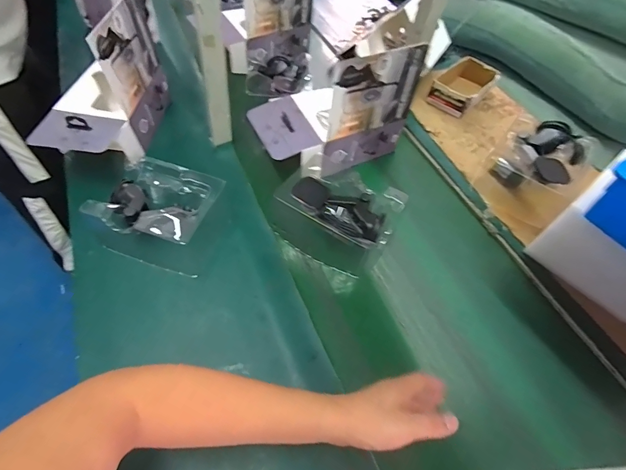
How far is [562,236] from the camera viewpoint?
2.079 ft

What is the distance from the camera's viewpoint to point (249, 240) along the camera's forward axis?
63.0cm

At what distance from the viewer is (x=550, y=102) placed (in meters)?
1.639

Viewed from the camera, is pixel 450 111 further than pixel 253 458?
Yes

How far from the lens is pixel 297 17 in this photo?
96.2 centimetres

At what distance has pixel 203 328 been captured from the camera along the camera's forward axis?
0.554 meters

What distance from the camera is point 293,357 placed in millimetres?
530

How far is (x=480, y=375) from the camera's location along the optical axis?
58.6cm

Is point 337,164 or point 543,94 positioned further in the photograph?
point 543,94

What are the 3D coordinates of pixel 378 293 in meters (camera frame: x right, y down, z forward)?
(0.105, 0.100, 0.613)

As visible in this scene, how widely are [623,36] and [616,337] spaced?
1.251 m

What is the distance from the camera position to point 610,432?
1.700 feet

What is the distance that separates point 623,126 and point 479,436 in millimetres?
1402

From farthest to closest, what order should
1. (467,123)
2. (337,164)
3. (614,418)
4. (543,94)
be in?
(543,94) → (467,123) → (337,164) → (614,418)

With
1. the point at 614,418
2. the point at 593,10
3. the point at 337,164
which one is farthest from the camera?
the point at 593,10

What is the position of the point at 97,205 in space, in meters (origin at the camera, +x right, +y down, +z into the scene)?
(-0.360, -0.047, 0.569)

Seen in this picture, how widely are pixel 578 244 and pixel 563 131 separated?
24.9 centimetres

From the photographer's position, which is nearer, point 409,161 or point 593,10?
point 409,161

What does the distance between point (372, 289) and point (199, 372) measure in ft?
1.093

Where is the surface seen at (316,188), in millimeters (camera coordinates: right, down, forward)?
(3, -80, 638)

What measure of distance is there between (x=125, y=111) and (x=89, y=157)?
13.1 centimetres

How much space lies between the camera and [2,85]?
2.434 feet

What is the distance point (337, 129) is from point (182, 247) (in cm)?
36.2
